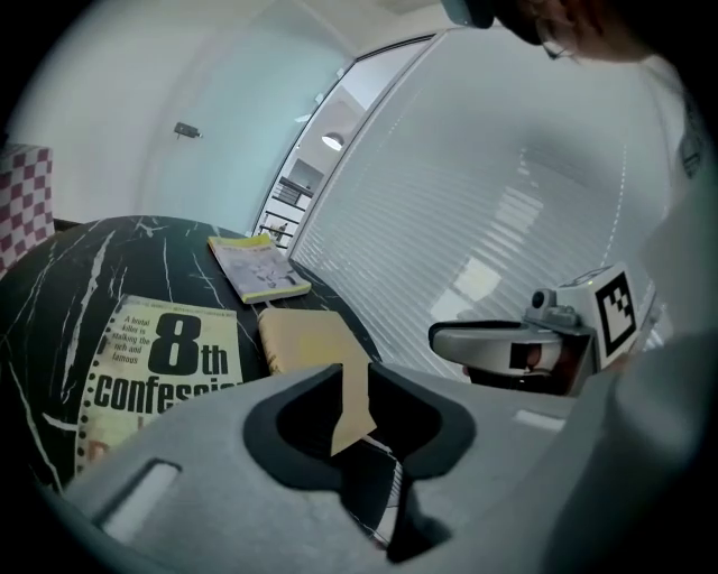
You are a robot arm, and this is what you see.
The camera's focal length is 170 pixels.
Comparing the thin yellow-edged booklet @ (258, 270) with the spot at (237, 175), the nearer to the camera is the thin yellow-edged booklet @ (258, 270).
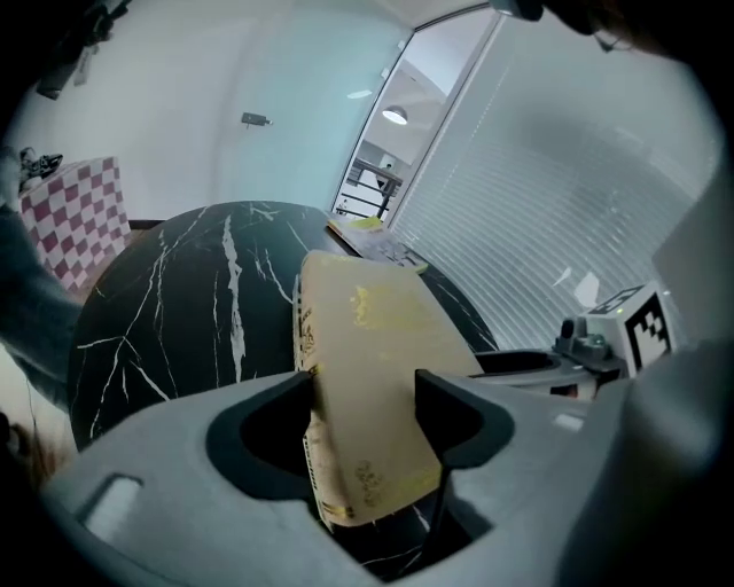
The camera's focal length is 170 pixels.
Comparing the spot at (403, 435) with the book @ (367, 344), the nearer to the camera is the spot at (403, 435).
